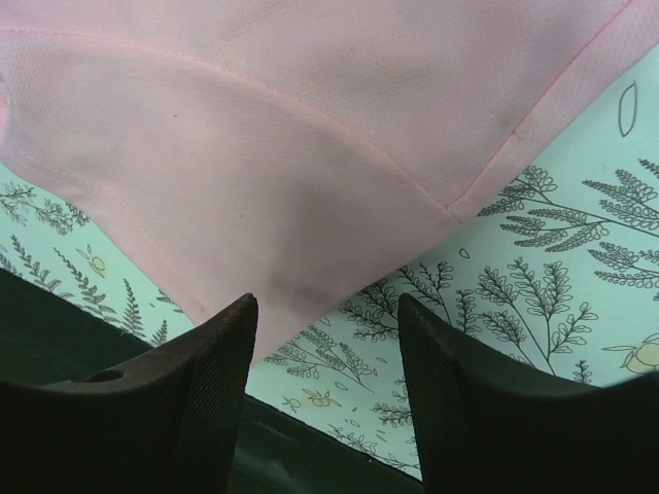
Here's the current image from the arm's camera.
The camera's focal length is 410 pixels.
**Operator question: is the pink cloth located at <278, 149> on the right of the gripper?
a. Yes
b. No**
b

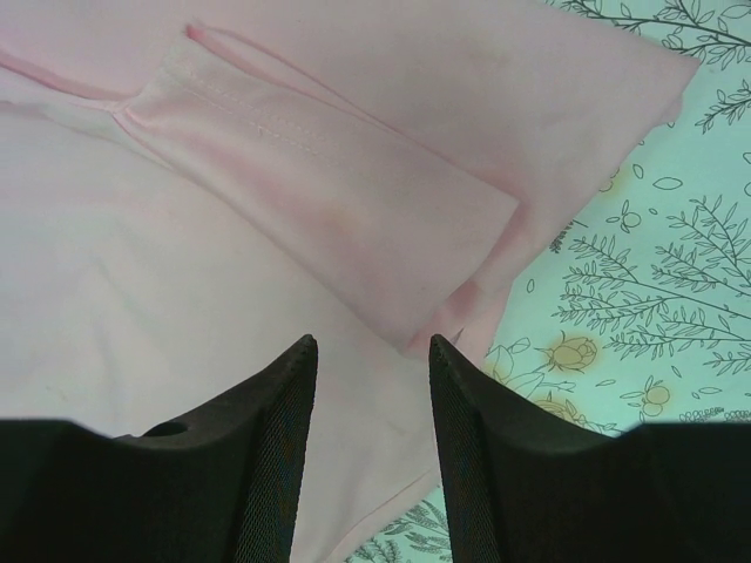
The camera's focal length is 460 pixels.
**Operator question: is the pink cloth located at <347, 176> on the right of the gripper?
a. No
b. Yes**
a

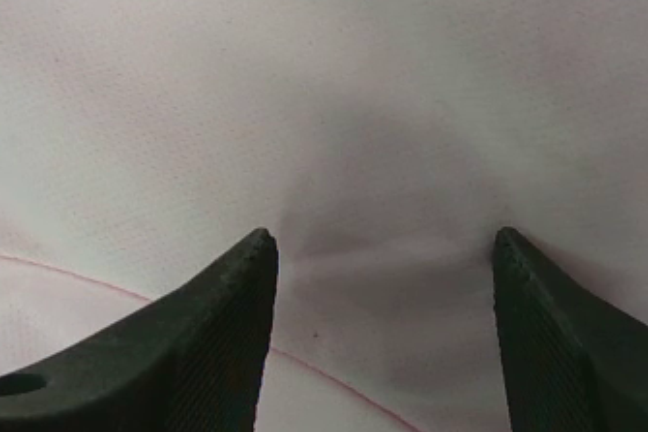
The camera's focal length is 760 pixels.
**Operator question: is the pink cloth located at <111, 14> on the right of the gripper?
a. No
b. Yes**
a

